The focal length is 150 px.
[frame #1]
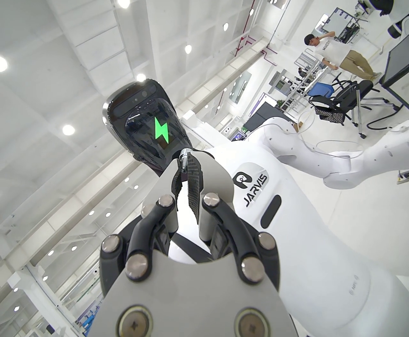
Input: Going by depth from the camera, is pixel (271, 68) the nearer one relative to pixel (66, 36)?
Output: no
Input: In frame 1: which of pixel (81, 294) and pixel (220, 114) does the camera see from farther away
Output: pixel (220, 114)
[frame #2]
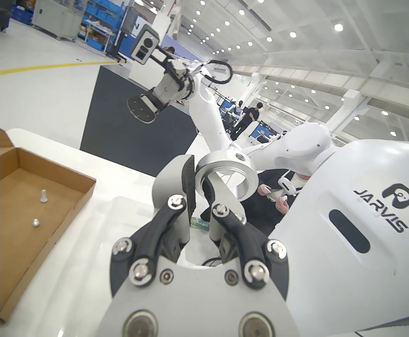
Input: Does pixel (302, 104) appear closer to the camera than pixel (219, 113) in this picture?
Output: no
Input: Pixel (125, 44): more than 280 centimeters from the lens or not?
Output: yes
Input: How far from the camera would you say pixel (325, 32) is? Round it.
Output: approx. 366 centimeters
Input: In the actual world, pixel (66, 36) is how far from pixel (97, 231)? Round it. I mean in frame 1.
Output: approx. 531 centimeters
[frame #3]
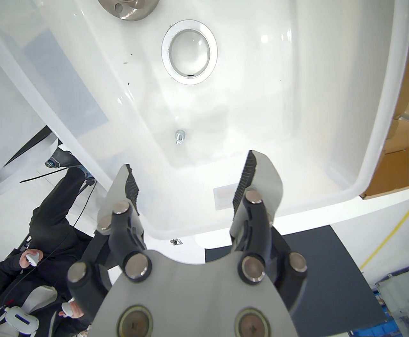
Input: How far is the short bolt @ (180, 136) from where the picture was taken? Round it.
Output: approx. 19 centimeters
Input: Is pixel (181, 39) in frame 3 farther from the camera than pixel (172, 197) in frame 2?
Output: yes
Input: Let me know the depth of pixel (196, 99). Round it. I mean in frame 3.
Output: approx. 17 centimeters
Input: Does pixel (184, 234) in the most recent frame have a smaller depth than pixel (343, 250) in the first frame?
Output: yes
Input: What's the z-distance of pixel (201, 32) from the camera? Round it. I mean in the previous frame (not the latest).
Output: approx. 632 centimeters
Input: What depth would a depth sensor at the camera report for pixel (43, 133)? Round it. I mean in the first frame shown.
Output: approx. 270 centimeters
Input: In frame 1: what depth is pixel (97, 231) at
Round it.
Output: approx. 509 centimeters
